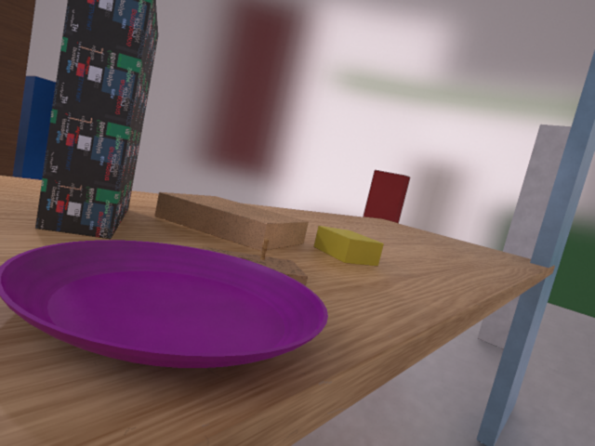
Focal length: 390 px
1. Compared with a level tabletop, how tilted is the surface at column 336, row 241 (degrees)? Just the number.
90
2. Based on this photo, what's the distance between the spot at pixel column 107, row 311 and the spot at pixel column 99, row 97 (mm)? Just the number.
233
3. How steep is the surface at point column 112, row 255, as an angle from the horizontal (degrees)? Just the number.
38
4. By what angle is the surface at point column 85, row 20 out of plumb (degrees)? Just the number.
0
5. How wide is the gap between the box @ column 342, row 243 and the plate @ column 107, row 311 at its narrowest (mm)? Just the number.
224
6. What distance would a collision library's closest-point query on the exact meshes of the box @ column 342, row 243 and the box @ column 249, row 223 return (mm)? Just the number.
17
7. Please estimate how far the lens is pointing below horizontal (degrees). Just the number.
7
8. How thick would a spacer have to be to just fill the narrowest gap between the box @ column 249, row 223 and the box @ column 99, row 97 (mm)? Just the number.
37
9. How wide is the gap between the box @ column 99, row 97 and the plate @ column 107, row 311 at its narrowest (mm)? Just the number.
86
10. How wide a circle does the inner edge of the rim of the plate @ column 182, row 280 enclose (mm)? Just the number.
185
